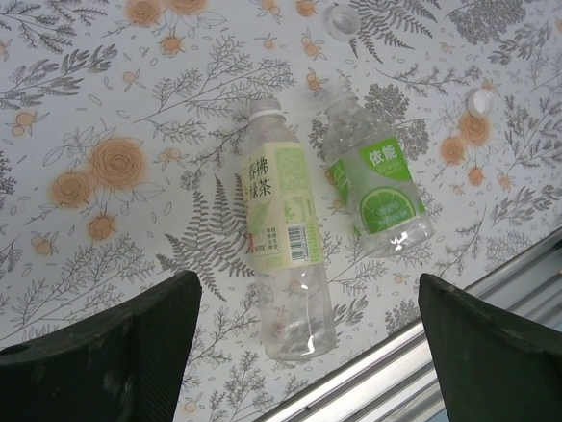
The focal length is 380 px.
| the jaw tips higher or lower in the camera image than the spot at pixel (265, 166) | Lower |
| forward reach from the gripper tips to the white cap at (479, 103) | 30 centimetres |
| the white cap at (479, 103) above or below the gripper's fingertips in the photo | Above |
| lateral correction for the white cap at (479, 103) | Right |
